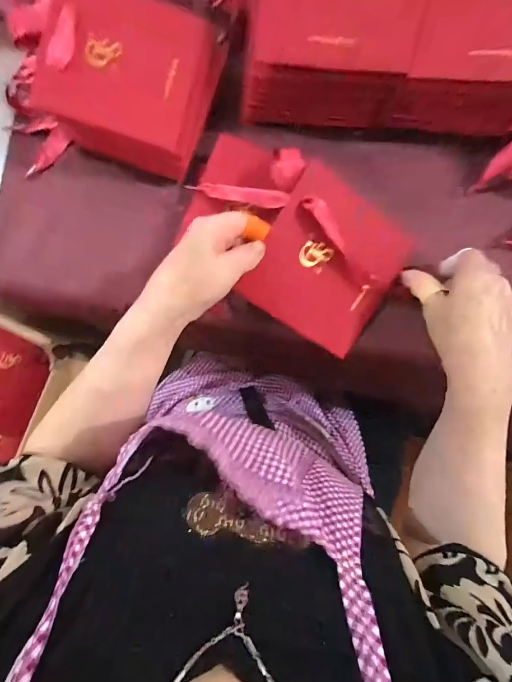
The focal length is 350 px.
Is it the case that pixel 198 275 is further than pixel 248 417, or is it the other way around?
pixel 248 417

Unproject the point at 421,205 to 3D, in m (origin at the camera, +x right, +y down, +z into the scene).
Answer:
(0.187, -0.154, 0.392)

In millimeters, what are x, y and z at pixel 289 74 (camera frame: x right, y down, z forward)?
(32, -259, 336)

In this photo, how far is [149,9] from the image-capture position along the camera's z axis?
34.1cm

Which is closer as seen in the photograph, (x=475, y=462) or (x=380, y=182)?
(x=475, y=462)

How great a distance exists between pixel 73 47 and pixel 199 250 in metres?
0.25

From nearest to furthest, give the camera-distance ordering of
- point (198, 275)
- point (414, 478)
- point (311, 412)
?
point (198, 275)
point (414, 478)
point (311, 412)

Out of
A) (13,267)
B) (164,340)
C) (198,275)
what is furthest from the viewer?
(13,267)

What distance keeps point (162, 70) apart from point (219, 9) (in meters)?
0.13

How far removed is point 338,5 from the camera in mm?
311

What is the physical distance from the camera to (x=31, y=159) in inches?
16.23

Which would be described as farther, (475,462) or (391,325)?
(391,325)

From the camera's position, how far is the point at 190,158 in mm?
374

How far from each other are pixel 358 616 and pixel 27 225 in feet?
1.59

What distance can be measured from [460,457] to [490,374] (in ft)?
0.27

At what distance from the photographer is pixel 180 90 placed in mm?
352

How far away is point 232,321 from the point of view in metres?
0.76

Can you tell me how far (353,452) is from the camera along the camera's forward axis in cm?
50.4

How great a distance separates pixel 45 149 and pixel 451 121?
45.7cm

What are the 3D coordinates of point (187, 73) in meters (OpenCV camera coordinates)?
(-0.070, -0.275, 0.355)

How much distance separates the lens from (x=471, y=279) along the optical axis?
0.977ft

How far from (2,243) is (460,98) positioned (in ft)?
1.71

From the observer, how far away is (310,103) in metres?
0.36
